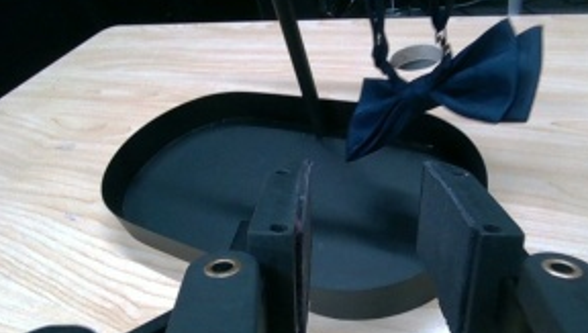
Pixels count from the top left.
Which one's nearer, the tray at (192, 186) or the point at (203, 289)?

point at (203, 289)

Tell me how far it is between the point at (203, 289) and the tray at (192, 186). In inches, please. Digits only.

12.0

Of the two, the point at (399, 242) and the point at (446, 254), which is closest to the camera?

point at (446, 254)

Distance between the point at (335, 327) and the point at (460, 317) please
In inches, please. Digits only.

6.7

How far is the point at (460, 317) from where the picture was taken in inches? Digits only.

3.0

